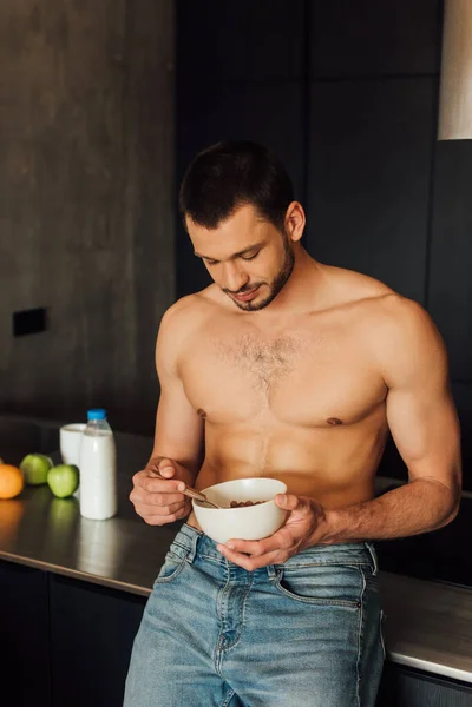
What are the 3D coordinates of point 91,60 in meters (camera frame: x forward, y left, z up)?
(3.09, 0.52, 1.06)

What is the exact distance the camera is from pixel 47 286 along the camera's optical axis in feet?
9.66

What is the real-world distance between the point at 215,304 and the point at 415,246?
6.77ft

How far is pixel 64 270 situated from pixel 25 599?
1.66m

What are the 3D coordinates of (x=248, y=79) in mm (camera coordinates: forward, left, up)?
(3594, -52, 1151)

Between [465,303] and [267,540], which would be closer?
[267,540]

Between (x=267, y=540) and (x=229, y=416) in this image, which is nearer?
(x=267, y=540)

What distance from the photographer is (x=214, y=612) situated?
127 cm

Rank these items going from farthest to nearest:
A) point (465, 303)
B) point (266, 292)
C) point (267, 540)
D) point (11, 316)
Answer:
point (465, 303), point (11, 316), point (266, 292), point (267, 540)

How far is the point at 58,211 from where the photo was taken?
9.75 ft

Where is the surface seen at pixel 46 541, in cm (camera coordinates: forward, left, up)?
(163, 36, -36)

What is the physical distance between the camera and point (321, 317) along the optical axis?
4.64 feet

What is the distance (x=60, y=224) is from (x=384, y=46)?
145 cm

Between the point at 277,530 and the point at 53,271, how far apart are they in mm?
2011

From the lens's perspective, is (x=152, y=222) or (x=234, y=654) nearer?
(x=234, y=654)

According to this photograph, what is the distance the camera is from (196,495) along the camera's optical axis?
1229mm

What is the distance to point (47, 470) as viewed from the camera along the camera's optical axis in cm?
192

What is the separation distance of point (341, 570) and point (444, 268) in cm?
229

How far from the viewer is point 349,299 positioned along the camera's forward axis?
1410 millimetres

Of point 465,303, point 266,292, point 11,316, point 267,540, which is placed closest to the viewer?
point 267,540

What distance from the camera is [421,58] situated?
329cm

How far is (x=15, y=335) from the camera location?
280 centimetres

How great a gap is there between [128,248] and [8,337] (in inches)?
32.8
